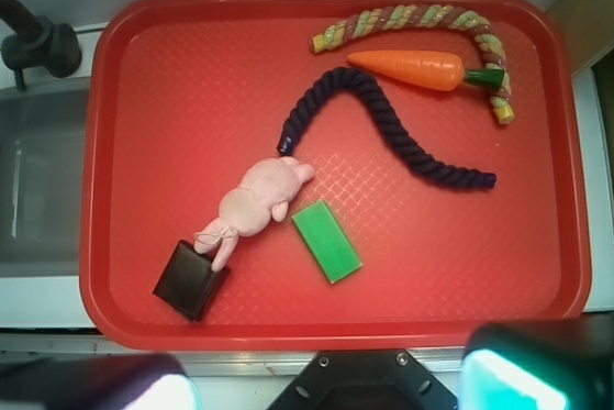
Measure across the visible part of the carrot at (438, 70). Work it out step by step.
True size ~ 12.4 cm
Opposite edges: (347, 59), (502, 78)
Size in pixels = sqrt((502 - 347)**2 + (78 - 59)**2) = 156 px
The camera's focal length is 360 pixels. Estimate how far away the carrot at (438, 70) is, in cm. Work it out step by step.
Depth = focal length * true size / size in pixels = 360 * 12.4 / 156 = 28.6 cm
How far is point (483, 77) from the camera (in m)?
0.277
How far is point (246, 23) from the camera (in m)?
0.304
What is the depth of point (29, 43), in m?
0.264
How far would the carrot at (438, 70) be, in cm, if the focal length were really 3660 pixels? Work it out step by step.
Depth = focal length * true size / size in pixels = 3660 * 12.4 / 156 = 290.9 cm
